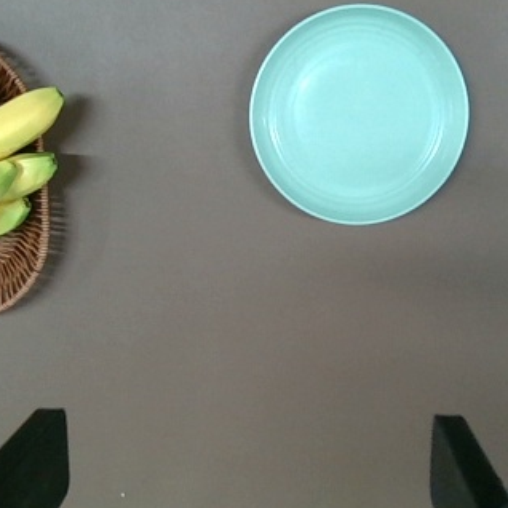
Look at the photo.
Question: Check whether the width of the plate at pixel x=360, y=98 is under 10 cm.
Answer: No

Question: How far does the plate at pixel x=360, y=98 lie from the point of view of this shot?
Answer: Approximately 58.0 cm.

